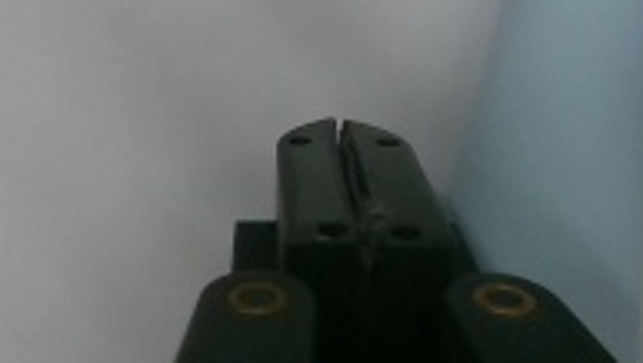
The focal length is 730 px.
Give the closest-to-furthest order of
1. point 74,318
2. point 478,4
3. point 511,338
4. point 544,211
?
1. point 511,338
2. point 544,211
3. point 74,318
4. point 478,4

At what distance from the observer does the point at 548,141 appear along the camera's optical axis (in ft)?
0.323

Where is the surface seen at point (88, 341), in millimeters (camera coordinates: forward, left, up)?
(110, 36, -25)

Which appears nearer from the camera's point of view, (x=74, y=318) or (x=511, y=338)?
(x=511, y=338)

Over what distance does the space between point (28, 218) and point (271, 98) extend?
0.045m

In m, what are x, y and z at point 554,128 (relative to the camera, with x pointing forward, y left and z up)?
(0.101, -0.031, 0.007)

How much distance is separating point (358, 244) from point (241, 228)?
32 millimetres

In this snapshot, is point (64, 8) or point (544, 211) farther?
point (64, 8)

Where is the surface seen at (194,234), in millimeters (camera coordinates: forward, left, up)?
(116, 20, -8)

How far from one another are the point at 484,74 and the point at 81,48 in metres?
0.070

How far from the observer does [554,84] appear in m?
0.106

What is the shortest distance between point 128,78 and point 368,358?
2.78 inches

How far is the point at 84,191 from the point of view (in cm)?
11.7

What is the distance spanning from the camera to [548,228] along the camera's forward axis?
90mm

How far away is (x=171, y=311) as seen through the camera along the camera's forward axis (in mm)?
113

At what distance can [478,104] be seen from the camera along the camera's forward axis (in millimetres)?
126

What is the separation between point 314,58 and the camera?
0.126 meters

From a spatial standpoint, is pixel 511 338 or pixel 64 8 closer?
pixel 511 338

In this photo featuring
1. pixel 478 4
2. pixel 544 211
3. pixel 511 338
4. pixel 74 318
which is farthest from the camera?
pixel 478 4

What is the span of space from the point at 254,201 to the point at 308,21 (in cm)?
3.4

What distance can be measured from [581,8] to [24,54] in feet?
0.302

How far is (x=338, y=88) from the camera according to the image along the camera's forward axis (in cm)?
12.5

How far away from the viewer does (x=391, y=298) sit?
0.246 ft
